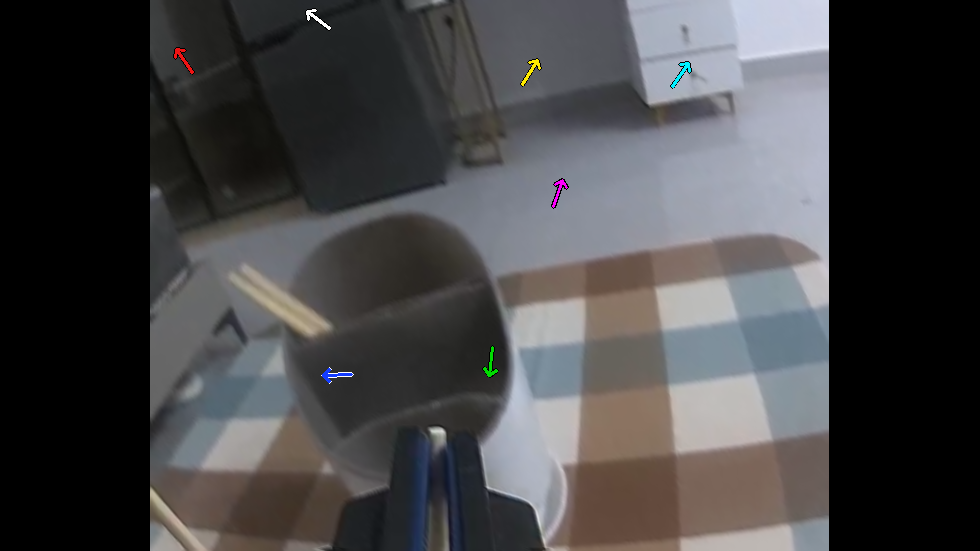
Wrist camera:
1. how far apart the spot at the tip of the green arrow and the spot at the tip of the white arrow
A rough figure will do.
1.7 metres
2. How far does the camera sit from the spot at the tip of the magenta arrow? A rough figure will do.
About 1.7 metres from the camera.
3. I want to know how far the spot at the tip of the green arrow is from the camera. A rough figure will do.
Roughly 0.3 metres.
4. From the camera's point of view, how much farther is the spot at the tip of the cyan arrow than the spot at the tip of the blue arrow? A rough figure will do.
Approximately 1.4 metres.
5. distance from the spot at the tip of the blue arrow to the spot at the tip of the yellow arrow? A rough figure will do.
I get 2.1 metres.
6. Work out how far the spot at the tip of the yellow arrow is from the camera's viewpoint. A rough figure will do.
The depth is 2.2 metres.
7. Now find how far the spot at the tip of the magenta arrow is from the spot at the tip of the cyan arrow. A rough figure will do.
That's roughly 0.6 metres.
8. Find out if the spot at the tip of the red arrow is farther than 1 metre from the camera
yep
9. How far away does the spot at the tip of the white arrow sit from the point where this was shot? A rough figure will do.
It's roughly 1.6 metres from the lens.
